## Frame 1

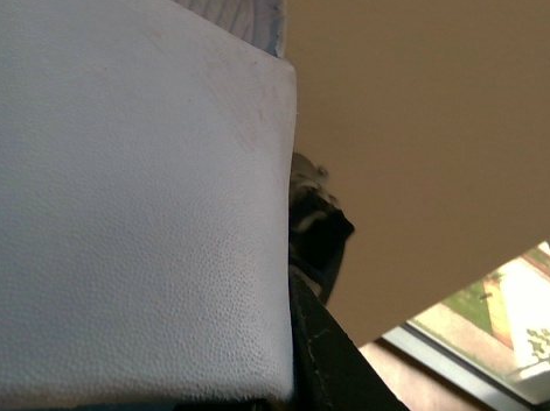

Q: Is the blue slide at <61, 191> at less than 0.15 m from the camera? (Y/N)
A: Y
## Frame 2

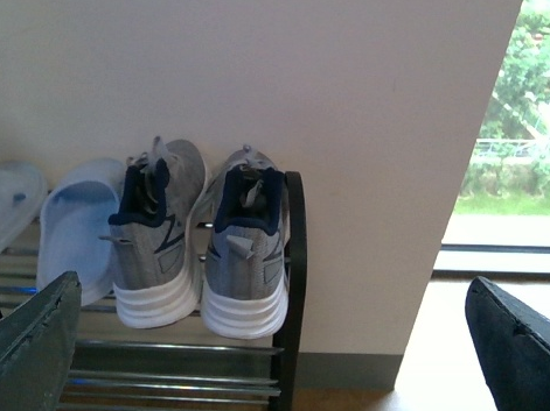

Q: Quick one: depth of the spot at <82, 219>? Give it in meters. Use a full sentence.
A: From the viewpoint of this photo, the spot at <82, 219> is 0.501 m away.
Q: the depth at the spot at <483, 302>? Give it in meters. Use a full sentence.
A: The distance from the camera to the spot at <483, 302> is 0.098 m.
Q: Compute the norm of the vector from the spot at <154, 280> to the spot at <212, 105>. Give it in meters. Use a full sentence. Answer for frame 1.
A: A string stretched from the spot at <154, 280> to the spot at <212, 105> would measure 0.033 m.
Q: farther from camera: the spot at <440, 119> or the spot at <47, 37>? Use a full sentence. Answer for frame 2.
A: Between the spot at <47, 37> and the spot at <440, 119>, the one that lies farther from the camera is the spot at <440, 119>.
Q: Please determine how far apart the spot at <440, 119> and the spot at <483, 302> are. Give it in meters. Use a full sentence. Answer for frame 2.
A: The spot at <440, 119> and the spot at <483, 302> sit about 0.522 m from each other.
